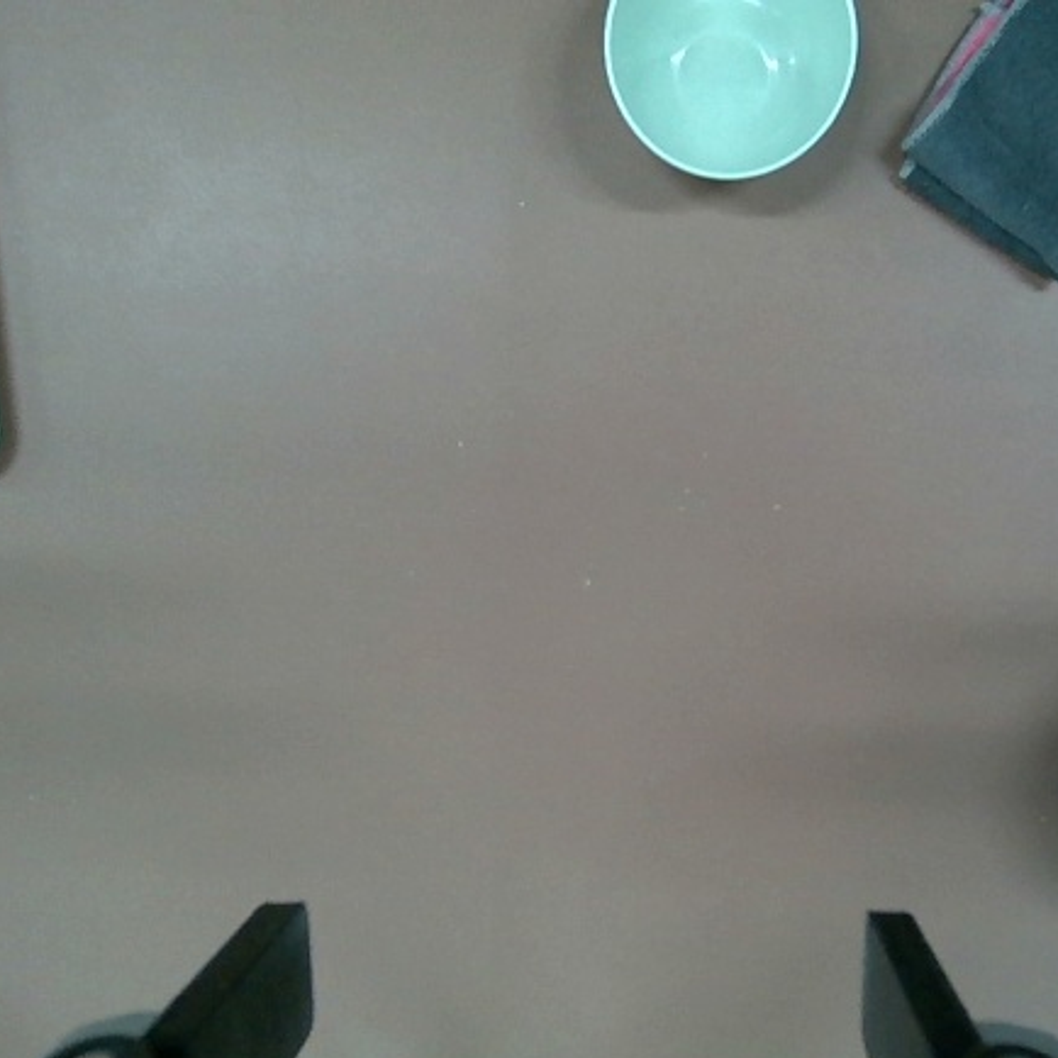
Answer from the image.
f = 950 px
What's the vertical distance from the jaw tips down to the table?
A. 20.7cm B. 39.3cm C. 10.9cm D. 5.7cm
B
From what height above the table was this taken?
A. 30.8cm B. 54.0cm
B
